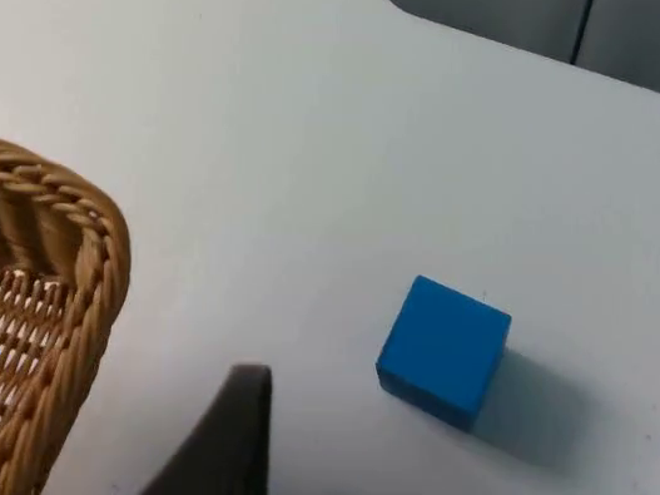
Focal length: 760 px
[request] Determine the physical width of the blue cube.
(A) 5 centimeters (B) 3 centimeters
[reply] A
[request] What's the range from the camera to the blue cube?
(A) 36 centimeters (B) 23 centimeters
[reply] A
